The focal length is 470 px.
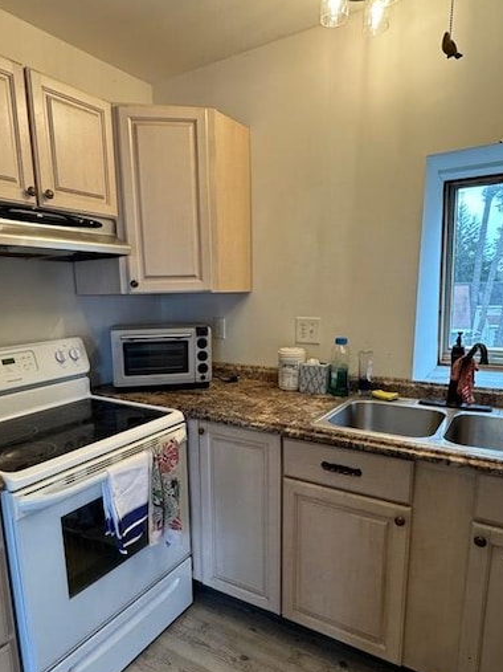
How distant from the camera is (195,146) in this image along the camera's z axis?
2.11m

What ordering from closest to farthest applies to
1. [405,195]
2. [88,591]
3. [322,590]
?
[88,591]
[322,590]
[405,195]

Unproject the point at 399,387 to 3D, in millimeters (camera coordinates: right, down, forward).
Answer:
(636, 238, 2059)

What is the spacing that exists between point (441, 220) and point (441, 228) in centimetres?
3

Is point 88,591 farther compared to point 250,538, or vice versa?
point 250,538

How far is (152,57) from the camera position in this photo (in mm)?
2366

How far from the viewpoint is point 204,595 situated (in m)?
2.04

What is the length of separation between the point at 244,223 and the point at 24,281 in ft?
3.46

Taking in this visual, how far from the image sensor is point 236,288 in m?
2.31

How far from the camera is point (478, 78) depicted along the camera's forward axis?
6.12ft

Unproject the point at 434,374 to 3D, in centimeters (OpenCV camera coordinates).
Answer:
(80, 18, 210)

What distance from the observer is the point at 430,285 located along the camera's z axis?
2108 millimetres

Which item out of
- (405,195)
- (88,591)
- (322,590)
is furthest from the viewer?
(405,195)

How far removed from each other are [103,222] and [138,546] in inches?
51.4

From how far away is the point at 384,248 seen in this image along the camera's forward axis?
81.8 inches

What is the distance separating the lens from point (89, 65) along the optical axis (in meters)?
2.29

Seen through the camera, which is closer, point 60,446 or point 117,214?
point 60,446

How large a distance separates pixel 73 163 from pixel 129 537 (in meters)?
1.40

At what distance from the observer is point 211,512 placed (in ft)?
6.21

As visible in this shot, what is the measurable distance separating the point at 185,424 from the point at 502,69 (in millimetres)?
1744

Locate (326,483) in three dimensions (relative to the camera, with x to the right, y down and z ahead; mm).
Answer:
(260, 526, 1618)

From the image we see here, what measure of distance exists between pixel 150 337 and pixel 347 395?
94cm
